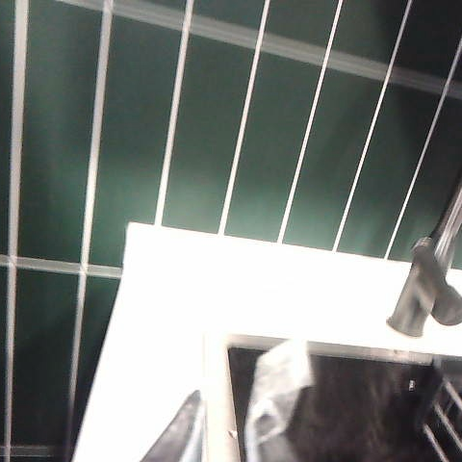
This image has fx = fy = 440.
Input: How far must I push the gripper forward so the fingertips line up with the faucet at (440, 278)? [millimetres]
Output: 307
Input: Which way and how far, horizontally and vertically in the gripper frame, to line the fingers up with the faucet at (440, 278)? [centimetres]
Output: 18.0 right, 18.0 down
